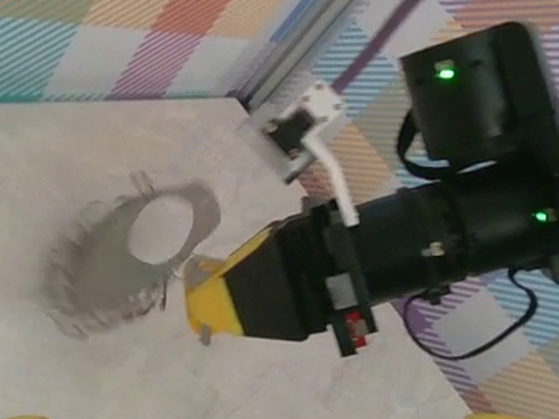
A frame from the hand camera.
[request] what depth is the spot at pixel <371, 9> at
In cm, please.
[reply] Roughly 79.8 centimetres.
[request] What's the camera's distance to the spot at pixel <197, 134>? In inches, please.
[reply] Roughly 28.7 inches.
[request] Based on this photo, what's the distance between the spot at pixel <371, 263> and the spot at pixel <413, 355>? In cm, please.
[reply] Roughly 41.9 centimetres.
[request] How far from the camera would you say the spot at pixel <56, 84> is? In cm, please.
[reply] Roughly 61.8 centimetres.
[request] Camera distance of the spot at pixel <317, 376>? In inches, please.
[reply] Roughly 23.6 inches.
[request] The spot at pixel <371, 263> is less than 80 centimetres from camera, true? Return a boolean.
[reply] True
